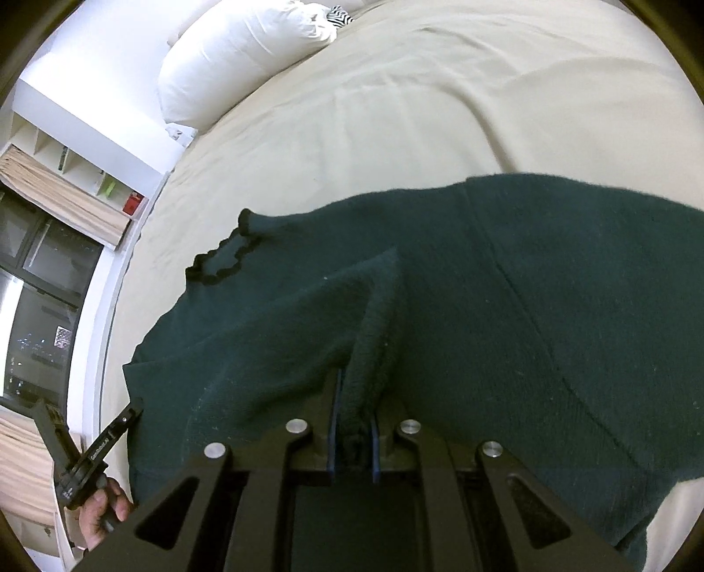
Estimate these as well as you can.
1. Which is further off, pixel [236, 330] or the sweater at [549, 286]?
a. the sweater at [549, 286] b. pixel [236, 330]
b.
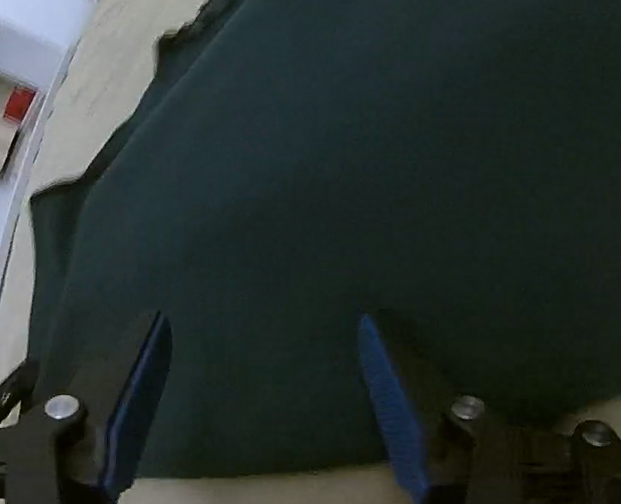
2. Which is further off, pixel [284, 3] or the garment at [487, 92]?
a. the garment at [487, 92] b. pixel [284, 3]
b.
